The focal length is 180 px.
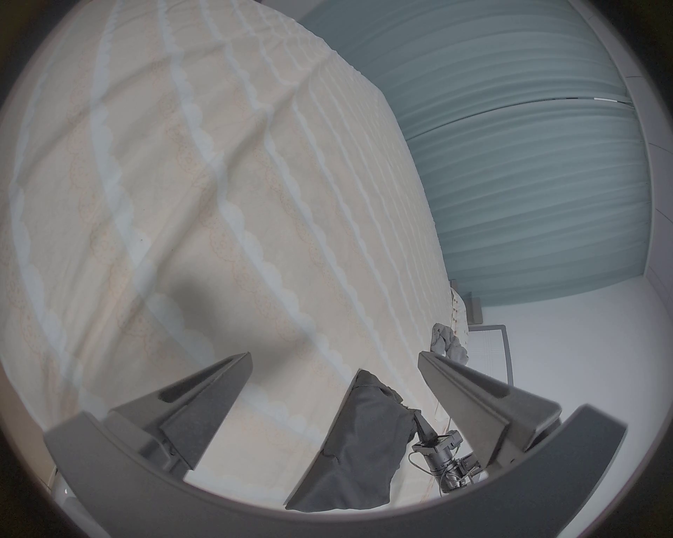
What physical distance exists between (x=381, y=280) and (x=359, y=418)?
20.8 cm

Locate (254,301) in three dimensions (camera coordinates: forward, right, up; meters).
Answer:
(0.132, -0.063, -0.025)

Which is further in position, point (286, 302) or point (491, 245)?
point (491, 245)

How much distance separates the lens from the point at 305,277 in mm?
176

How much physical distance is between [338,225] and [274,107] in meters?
0.164

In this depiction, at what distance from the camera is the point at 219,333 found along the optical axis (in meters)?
0.107

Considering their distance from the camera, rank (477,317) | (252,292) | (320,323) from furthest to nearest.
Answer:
(477,317), (320,323), (252,292)

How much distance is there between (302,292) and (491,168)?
1561 millimetres

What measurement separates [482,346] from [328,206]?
1.690 m

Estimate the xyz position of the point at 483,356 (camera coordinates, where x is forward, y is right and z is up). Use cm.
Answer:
(109.3, 115.1, -68.4)

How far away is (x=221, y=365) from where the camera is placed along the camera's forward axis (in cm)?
7.0

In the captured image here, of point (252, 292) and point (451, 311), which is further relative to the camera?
point (451, 311)

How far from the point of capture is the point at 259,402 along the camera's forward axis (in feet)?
0.379

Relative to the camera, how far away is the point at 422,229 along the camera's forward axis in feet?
2.218

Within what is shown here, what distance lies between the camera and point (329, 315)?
0.193 meters

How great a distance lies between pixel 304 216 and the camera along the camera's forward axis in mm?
185

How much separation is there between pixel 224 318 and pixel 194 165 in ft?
0.377

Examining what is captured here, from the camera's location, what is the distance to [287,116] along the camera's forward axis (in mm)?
179

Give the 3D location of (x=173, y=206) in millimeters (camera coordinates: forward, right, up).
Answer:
(91, -106, 41)

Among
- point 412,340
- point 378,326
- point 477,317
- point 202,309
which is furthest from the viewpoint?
point 477,317

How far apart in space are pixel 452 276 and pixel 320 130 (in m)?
1.740

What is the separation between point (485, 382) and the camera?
47 mm

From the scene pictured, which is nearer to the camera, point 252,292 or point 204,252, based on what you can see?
point 204,252
